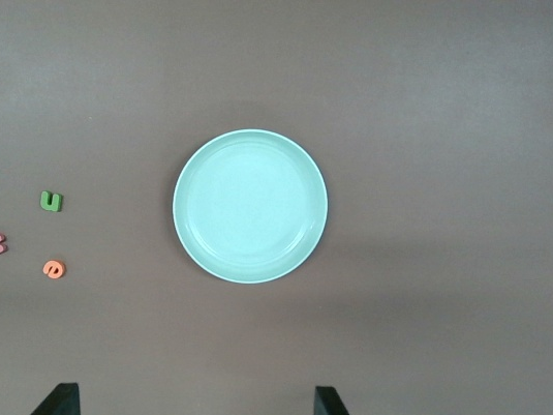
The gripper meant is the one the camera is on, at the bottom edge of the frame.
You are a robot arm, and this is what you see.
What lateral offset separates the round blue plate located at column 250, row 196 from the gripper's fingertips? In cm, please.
4.6 cm right, roughly.
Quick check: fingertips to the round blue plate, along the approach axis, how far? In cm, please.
About 37.9 cm along the axis.
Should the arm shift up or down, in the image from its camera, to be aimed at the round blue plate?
Up, as the camera sees it.
